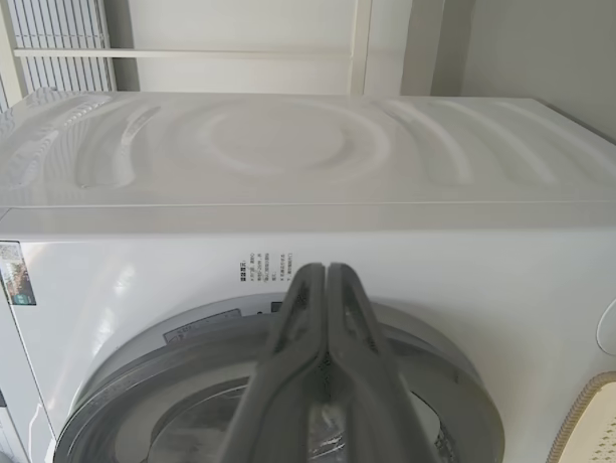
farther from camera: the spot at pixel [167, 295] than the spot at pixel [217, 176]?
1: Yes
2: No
2
